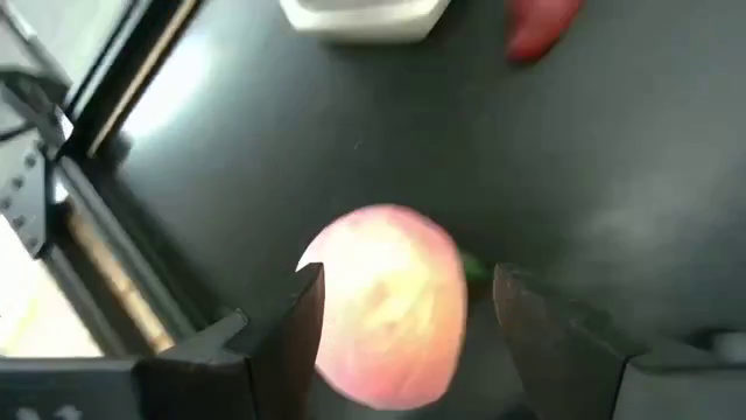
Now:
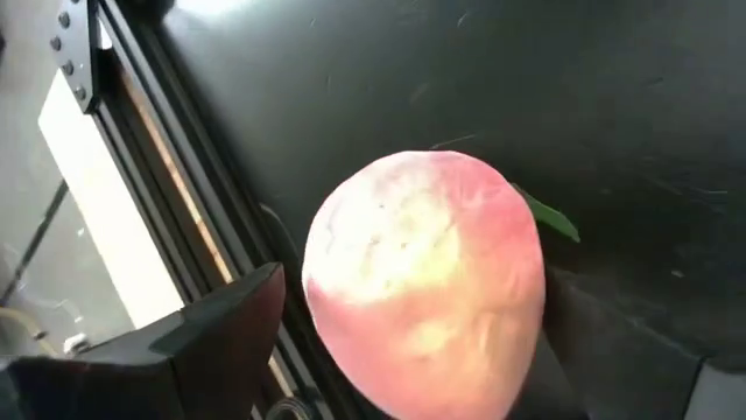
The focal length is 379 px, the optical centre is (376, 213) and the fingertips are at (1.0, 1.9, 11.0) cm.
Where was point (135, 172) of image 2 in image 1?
[85, 294]
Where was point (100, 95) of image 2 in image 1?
[53, 239]
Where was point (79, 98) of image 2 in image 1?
[30, 245]
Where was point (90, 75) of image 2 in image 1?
[43, 224]
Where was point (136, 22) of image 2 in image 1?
[92, 176]
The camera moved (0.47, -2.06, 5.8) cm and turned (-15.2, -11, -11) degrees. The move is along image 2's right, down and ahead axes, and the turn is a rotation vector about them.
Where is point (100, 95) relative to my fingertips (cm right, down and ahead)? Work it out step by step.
In image 1: (53, 239)
Lens distortion: small
Corrected for the turn = (53, 239) rotated by (15.2, 11, 11) degrees = (163, 90)
Shift in x = 163 - 100 = 63 px
Pixels from centre = 163 - 376 = -213 px
Depth = (focal length × move right - pixels from centre × move ahead) / shift = (379 × 0.47 - (-213) × 5.8) / 63 = (178.13 - (-1235.4)) / 63 = 1413.53 / 63 = 22.4 cm
Right of the camera ≈ -16.5 cm
Down from the camera ≈ -7.1 cm
Offset = (right, down, depth) - fingertips = (-16.5, -7.1, 22.4) - (1.0, 1.9, 11.0) = (-17.5, -9.0, 11.4) cm
Would the fingertips close on that exact spot? no
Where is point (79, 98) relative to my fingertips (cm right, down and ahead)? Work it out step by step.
In image 1: (30, 245)
Lens distortion: small
Corrected for the turn = (30, 245) rotated by (15.2, 11, 11) degrees = (145, 93)
Shift in x = 145 - 79 = 66 px
Pixels from centre = 145 - 376 = -231 px
Depth = (focal length × move right - pixels from centre × move ahead) / shift = (379 × 0.47 - (-231) × 5.8) / 66 = (178.13 - (-1339.8)) / 66 = 1517.93 / 66 = 23.0 cm
Right of the camera ≈ -18.3 cm
Down from the camera ≈ -7.1 cm
Offset = (right, down, depth) - fingertips = (-18.3, -7.1, 23.0) - (1.0, 1.9, 11.0) = (-19.3, -9.0, 12.0) cm
Would the fingertips close on that exact spot? no
